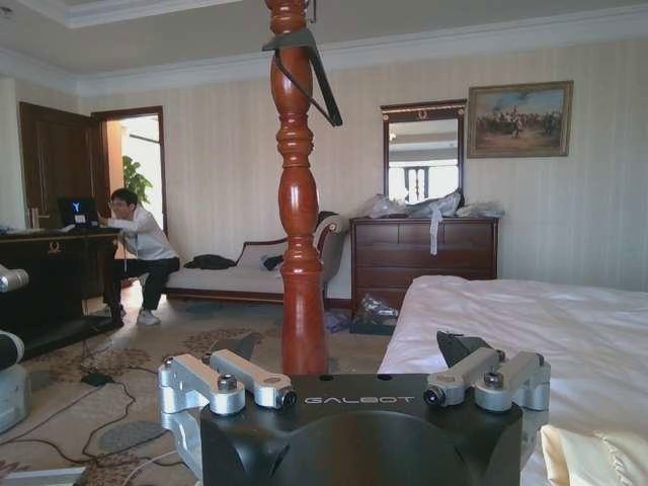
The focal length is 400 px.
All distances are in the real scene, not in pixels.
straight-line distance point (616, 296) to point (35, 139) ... 483 cm
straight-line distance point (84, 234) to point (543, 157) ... 374 cm
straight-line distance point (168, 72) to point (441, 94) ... 285 cm
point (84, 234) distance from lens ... 294 cm
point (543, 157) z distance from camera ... 339 cm
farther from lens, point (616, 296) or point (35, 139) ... point (35, 139)
